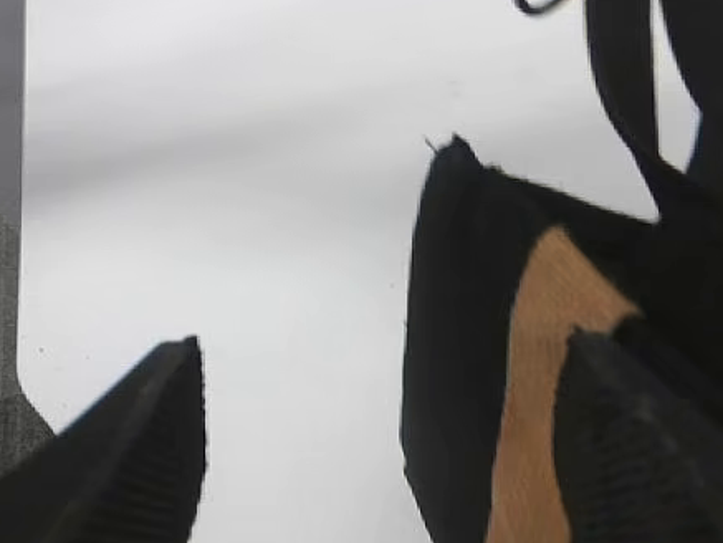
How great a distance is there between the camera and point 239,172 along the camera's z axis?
492 millimetres

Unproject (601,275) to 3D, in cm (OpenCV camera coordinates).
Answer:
(5.7, 0.1, 19.0)

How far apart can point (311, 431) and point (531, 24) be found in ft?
0.957

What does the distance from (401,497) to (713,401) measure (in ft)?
0.668

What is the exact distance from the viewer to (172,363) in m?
0.109

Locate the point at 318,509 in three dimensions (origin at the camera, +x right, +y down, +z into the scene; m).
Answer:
(-0.019, 0.107, 0.372)

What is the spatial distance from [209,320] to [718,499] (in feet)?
1.248

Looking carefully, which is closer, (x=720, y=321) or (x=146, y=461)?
(x=146, y=461)

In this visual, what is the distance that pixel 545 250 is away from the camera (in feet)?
0.648

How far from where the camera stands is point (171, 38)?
0.573 meters

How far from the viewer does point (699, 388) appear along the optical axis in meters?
0.190

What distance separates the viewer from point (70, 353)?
44.6 centimetres

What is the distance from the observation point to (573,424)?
11.2 cm

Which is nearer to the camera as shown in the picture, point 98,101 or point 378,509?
point 378,509

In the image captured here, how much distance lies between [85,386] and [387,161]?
205 millimetres

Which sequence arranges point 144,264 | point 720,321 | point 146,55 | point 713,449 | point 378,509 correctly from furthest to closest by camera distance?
point 146,55, point 144,264, point 378,509, point 720,321, point 713,449

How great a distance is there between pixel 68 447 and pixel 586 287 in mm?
133

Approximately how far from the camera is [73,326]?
1.492ft

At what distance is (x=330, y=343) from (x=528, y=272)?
0.733 ft

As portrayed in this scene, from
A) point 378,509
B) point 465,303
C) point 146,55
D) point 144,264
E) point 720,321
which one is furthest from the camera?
point 146,55

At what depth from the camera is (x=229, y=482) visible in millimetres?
388

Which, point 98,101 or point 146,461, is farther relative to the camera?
point 98,101

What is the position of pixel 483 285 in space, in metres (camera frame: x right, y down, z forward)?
(0.034, 0.004, 0.226)
